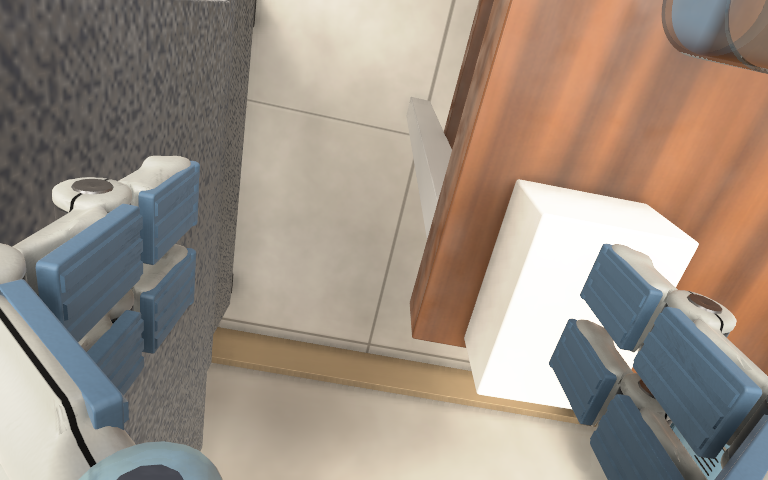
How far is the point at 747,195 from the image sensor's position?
0.310 m

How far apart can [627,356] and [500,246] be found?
0.334 feet

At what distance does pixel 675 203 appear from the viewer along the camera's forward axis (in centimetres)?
31.2

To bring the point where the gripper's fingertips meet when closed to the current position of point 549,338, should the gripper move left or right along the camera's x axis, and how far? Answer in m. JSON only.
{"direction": "right", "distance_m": 0.098}

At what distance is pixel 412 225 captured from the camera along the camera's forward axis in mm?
1174

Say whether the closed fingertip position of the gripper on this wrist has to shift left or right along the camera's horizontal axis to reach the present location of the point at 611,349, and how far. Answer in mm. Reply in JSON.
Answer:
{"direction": "right", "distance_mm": 66}

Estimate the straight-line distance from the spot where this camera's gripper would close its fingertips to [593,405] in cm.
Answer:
7.0

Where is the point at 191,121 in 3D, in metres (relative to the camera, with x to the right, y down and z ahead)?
(-0.196, -0.121, 0.484)

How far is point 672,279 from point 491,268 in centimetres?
10.5

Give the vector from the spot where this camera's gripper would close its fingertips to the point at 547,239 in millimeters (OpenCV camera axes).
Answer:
(87, -10, 110)

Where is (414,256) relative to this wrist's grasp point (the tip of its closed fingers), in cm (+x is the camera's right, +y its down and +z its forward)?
(7.5, 3.2, 106.3)

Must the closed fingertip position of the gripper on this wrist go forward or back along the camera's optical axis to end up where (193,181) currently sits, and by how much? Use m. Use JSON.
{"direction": "back", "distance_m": 0.019}

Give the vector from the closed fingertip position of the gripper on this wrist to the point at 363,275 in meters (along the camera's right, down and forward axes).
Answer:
(-0.056, 0.083, 1.089)

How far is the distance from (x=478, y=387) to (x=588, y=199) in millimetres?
138

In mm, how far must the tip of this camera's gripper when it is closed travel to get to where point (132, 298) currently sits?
72

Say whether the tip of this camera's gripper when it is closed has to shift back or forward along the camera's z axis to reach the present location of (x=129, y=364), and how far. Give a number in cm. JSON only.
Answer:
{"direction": "back", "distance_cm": 3.6}

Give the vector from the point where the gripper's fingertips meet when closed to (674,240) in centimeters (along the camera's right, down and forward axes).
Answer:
(15.6, -1.0, 11.0)

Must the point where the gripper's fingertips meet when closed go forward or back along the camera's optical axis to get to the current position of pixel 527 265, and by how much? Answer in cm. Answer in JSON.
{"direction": "forward", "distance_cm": 11.7}

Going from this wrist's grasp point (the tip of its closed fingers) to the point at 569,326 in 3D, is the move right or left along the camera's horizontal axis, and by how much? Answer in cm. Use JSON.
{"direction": "right", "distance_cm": 5.8}

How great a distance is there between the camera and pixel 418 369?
1.329m
